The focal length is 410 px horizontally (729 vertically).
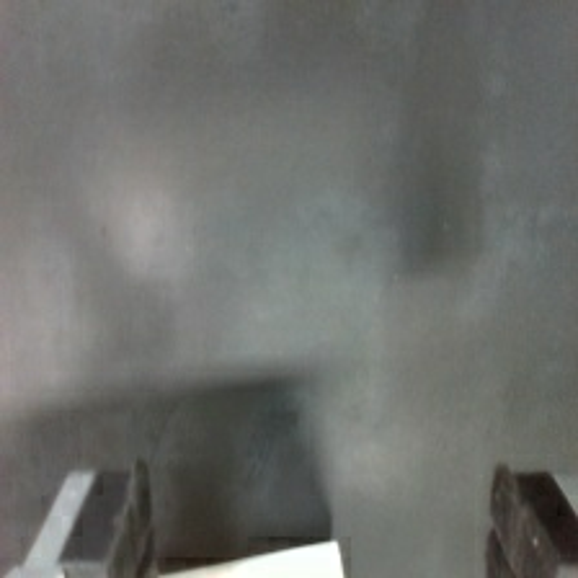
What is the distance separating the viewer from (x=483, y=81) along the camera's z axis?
0.091m

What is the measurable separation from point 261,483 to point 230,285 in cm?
3.5

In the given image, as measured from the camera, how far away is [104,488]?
75 mm

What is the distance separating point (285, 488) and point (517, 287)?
0.068 meters

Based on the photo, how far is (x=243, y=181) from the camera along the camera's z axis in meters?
0.089

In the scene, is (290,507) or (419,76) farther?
(290,507)

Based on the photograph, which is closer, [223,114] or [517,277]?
[223,114]

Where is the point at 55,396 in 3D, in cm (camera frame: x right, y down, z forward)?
(-5.5, 1.5, 9.5)

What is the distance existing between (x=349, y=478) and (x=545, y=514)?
5.1cm

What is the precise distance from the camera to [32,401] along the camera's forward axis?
0.310ft

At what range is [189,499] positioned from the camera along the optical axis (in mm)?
108

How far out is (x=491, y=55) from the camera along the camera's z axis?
0.294 feet

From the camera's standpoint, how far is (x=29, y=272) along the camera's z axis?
87 millimetres

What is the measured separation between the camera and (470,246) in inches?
3.98

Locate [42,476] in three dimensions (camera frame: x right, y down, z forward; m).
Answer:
(-0.061, 0.026, 0.100)

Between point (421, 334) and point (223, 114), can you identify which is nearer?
point (223, 114)

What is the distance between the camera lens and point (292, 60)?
3.30 inches

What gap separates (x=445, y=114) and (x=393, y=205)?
16 millimetres

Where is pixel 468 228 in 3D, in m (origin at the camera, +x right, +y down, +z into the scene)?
(0.043, -0.008, 0.100)

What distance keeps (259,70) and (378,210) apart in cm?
3.3

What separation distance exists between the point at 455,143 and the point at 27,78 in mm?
89
